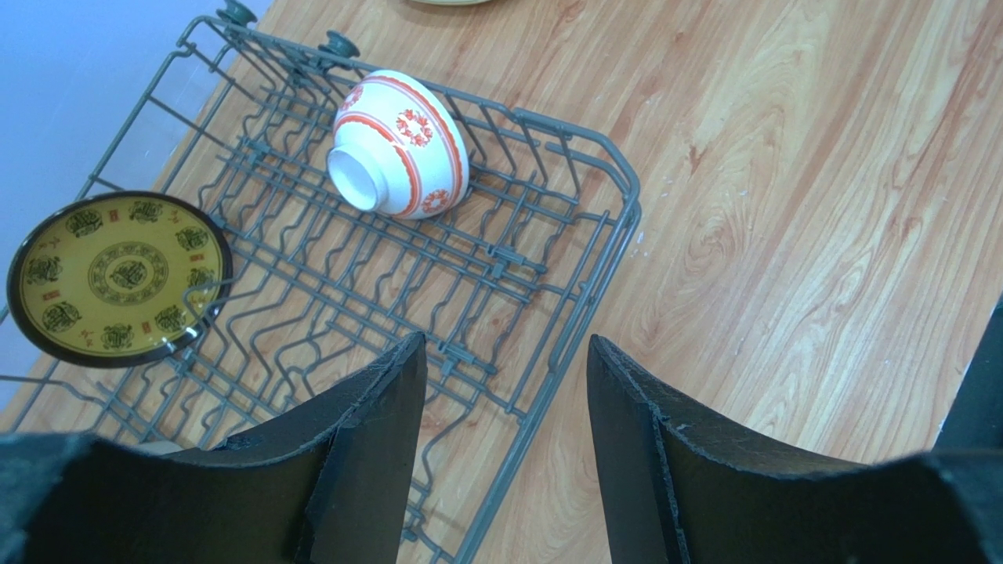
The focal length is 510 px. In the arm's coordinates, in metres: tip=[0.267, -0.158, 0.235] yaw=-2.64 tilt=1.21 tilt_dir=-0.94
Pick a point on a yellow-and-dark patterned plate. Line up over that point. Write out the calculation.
Yellow-and-dark patterned plate: at (118, 280)
Spot straight below the gripper: (607, 409)
Offset right in the image ≈ -0.376 m
Offset up in the image ≈ 0.099 m
Image right, in the arm's axes = (cos(yaw), sin(yaw)) = (cos(-2.64), sin(-2.64)) = (-0.877, -0.481)
Image up, in the arm's axes = (-sin(yaw), cos(yaw)) = (0.481, -0.877)
Move = offset right * image right + offset up * image up = -0.376 * (-0.877, -0.481) + 0.099 * (0.481, -0.877) = (0.377, 0.094) m
Target = tip + move = (0.267, -0.158) + (0.377, 0.094) = (0.644, -0.064) m
Length of the move = sqrt(0.377^2 + 0.094^2) = 0.389 m
Lined up before the move (within 0.02 m)? 0.389 >= 0.02, so no
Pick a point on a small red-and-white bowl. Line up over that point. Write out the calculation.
Small red-and-white bowl: at (400, 147)
Spot straight below the gripper: (607, 409)
Offset right in the image ≈ -0.115 m
Offset up in the image ≈ 0.163 m
Image right, in the arm's axes = (cos(yaw), sin(yaw)) = (cos(-2.64), sin(-2.64)) = (-0.877, -0.481)
Image up, in the arm's axes = (-sin(yaw), cos(yaw)) = (0.481, -0.877)
Move = offset right * image right + offset up * image up = -0.115 * (-0.877, -0.481) + 0.163 * (0.481, -0.877) = (0.179, -0.088) m
Target = tip + move = (0.267, -0.158) + (0.179, -0.088) = (0.446, -0.246) m
Length of the move = sqrt(0.179^2 + (-0.088)^2) = 0.199 m
Lined up before the move (within 0.02 m)? 0.199 >= 0.02, so no
